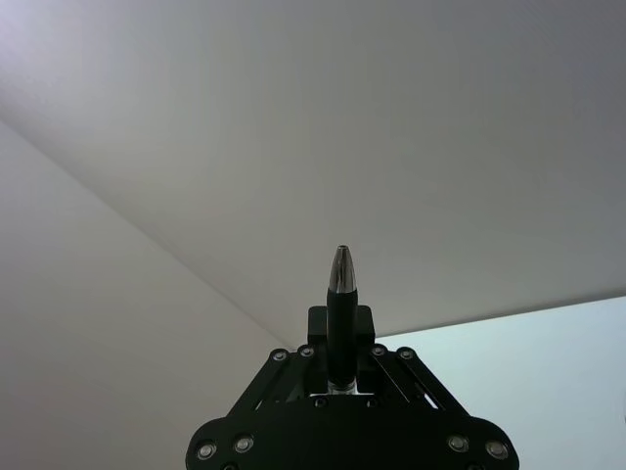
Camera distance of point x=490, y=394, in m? 0.380
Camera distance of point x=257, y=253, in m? 0.647
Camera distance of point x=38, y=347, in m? 0.667
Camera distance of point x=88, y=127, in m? 0.622
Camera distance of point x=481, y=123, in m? 0.287
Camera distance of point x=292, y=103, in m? 0.367
